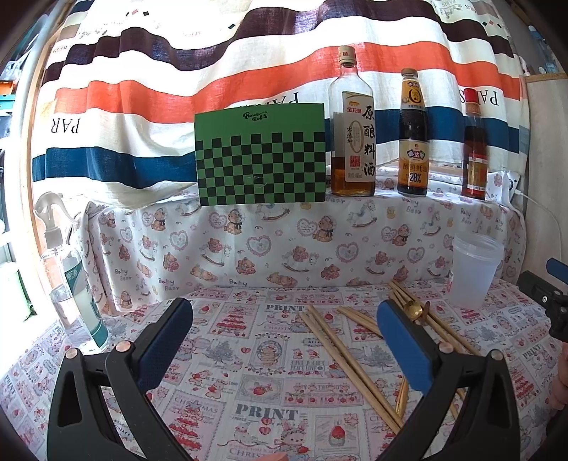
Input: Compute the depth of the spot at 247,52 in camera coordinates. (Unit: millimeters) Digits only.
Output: 260
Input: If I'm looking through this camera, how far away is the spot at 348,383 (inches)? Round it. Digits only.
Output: 7
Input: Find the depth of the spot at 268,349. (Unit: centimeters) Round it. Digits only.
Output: 22
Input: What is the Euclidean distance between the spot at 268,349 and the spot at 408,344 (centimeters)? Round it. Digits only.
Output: 19
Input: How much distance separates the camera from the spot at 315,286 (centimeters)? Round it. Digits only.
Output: 35
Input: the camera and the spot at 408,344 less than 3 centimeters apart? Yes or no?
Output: no
